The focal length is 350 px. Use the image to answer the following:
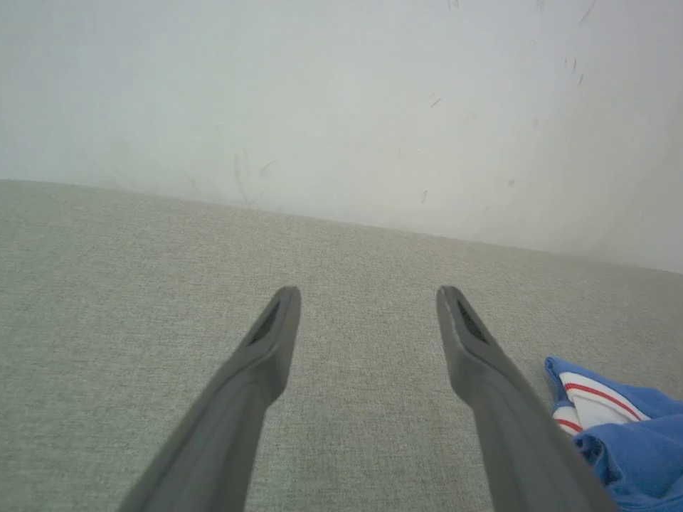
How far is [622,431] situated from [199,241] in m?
0.319

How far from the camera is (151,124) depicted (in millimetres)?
458

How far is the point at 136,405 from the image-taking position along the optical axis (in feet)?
0.586

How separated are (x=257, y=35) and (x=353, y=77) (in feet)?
0.376

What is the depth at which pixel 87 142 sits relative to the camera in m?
0.473

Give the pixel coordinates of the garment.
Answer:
(682, 441)

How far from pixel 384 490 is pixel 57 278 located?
0.240 m

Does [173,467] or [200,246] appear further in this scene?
[200,246]

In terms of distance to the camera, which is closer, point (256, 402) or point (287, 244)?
point (256, 402)

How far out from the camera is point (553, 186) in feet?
1.666

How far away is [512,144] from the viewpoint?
0.468m

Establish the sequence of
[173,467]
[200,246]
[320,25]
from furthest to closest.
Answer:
[320,25], [200,246], [173,467]

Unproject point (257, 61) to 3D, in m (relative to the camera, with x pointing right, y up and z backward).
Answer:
(-0.097, 0.225, -0.410)

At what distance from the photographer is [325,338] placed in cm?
23.1

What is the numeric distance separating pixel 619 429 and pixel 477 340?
0.164 metres

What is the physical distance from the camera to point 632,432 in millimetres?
168

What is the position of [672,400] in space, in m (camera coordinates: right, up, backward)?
(0.235, -0.104, -0.221)

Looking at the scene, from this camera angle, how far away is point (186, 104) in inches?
17.40
